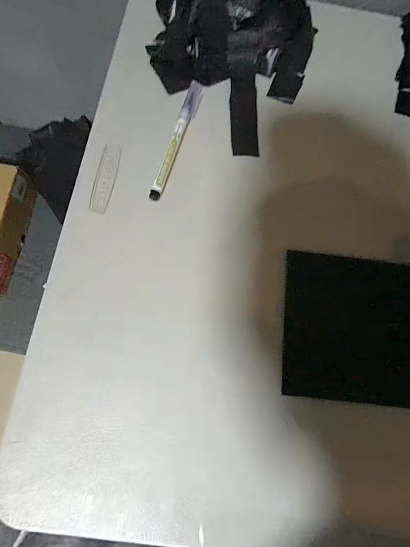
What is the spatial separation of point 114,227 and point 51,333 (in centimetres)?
11.0

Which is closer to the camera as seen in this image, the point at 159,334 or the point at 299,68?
the point at 159,334

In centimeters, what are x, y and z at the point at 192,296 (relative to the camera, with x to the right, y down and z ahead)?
(-1.3, 2.4, 26.7)

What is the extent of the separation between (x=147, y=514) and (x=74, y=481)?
0.06 metres

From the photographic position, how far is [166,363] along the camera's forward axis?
24.9 centimetres

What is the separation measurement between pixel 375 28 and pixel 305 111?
169mm

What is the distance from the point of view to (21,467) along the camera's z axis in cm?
20.0

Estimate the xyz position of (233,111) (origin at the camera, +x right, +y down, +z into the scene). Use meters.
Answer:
(0.031, -0.178, 0.285)

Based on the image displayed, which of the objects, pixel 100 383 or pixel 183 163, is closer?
pixel 100 383

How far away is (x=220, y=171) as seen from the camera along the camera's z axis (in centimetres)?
27.2

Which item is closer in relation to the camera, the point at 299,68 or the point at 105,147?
the point at 105,147

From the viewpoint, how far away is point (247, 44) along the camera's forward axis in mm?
279

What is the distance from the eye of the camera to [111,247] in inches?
9.72

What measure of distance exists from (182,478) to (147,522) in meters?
0.04

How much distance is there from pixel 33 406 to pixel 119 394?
0.07 meters

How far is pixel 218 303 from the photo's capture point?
0.882 ft

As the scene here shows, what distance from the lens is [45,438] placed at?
0.686 ft

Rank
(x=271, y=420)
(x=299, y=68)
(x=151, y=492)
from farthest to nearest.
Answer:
(x=299, y=68)
(x=271, y=420)
(x=151, y=492)

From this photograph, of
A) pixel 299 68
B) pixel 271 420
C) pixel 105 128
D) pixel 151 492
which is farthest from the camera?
pixel 299 68

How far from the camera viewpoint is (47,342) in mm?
223

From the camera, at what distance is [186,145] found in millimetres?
271

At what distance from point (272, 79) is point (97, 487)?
43.2 centimetres

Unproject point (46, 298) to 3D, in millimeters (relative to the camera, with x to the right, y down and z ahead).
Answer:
(-140, 22, 229)
